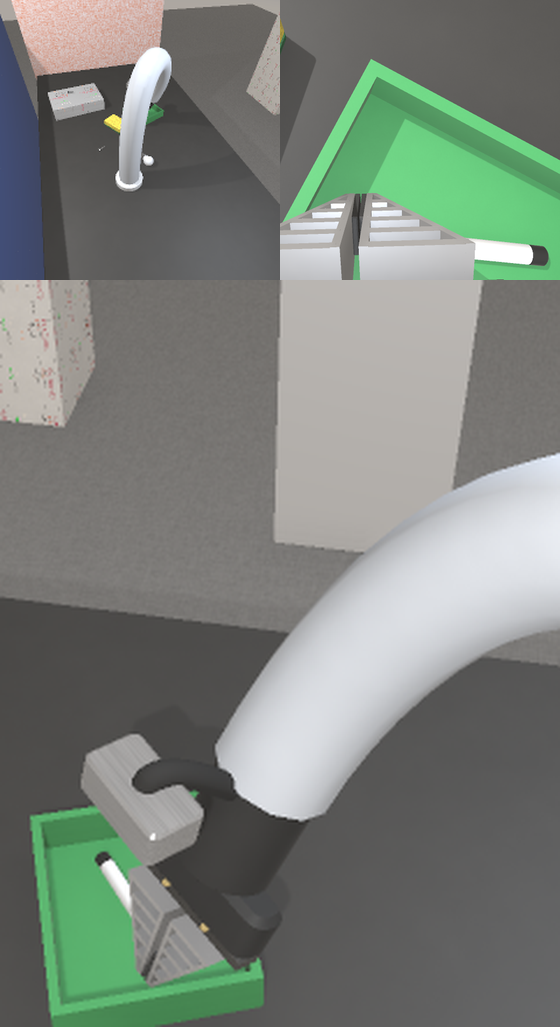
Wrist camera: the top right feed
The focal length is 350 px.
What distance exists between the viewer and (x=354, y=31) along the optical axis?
17.8 centimetres

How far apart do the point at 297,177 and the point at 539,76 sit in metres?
0.14

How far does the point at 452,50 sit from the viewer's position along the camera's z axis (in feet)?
0.62

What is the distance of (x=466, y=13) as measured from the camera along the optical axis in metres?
0.19

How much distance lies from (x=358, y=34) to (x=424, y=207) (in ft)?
0.31

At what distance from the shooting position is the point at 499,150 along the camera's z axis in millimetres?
166

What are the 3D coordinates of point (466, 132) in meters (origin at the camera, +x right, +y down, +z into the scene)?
(0.022, -0.003, 0.163)

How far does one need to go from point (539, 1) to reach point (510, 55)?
39 millimetres

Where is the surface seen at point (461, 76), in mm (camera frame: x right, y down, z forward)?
(22, -34, 188)

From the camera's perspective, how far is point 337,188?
0.530 feet

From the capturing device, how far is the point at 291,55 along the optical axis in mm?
168

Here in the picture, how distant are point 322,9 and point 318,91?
0.04m

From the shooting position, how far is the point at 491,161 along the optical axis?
182 millimetres

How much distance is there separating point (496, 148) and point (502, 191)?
2.8cm

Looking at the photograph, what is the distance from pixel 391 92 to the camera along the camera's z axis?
0.515 ft

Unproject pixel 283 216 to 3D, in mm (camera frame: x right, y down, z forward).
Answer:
(-64, 36, 157)

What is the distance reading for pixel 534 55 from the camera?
201 millimetres
